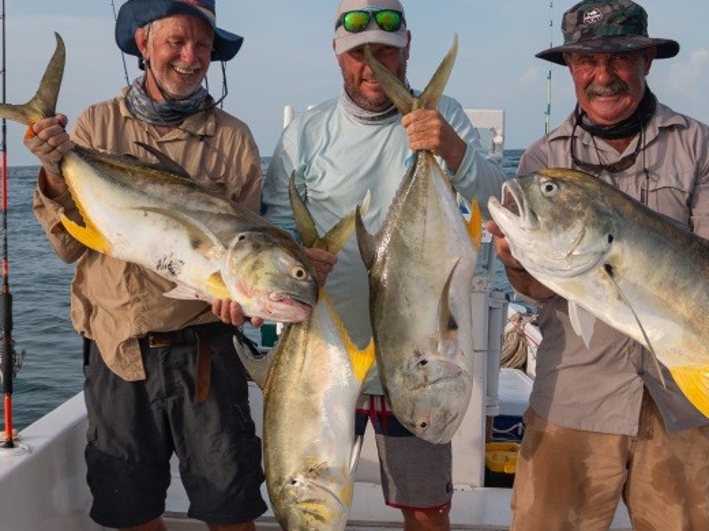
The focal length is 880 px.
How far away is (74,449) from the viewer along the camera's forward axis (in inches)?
140

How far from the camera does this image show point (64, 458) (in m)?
3.47

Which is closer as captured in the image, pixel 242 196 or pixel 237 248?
pixel 237 248

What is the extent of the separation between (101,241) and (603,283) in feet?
4.88

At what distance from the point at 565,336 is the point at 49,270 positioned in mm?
17304

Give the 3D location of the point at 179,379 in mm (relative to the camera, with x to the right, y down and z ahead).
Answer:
(-608, 397, 3118)

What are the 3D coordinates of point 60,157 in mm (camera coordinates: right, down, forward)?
(-897, -333, 2770)

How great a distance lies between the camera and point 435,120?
254 centimetres

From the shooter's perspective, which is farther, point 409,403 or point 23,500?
point 23,500

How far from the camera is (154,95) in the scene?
318 cm

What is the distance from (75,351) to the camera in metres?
12.1

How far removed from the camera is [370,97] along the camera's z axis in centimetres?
311

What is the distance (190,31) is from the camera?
308 cm

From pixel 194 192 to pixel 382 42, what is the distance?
841 millimetres

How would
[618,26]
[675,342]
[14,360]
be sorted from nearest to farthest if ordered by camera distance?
[675,342]
[618,26]
[14,360]

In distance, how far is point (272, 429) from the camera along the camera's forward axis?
2.60 m

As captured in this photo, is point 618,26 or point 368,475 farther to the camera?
point 368,475

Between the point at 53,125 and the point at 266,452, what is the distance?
3.86 feet

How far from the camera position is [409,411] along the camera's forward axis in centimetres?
247

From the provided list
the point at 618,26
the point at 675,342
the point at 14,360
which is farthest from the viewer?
the point at 14,360

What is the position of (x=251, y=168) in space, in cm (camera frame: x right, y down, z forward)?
(-37, -35, 319)

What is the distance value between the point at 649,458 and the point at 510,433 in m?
1.55

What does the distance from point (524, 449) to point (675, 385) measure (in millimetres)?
568
